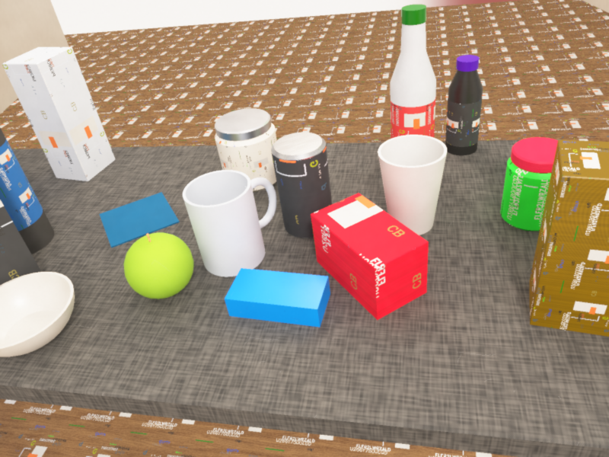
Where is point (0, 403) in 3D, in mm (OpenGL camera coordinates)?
(-953, -547, -1567)

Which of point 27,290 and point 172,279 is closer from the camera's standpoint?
point 172,279

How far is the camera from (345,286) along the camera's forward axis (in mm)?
557

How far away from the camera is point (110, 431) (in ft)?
4.72

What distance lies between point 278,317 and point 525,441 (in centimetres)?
25.3

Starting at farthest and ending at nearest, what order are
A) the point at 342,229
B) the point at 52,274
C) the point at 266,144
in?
the point at 266,144 → the point at 52,274 → the point at 342,229

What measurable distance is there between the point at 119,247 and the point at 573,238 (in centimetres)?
54.3

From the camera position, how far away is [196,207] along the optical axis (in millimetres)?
549

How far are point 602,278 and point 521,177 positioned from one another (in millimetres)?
168

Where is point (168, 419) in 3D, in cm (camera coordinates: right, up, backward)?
(-39.4, -55.2, -145.0)

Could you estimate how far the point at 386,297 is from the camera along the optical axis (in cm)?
50.9

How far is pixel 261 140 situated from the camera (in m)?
0.71

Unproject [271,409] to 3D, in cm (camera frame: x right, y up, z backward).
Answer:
(-3.0, -16.3, -45.1)

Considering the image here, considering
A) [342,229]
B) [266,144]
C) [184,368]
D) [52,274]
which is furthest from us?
[266,144]

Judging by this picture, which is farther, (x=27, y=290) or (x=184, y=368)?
(x=27, y=290)

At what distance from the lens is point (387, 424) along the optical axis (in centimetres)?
42.7

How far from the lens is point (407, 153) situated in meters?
0.62

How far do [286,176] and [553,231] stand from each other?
11.53 inches

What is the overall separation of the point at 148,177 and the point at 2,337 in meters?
0.35

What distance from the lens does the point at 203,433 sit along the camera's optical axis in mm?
1399

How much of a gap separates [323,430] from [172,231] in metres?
0.36

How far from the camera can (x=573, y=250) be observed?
1.400 ft
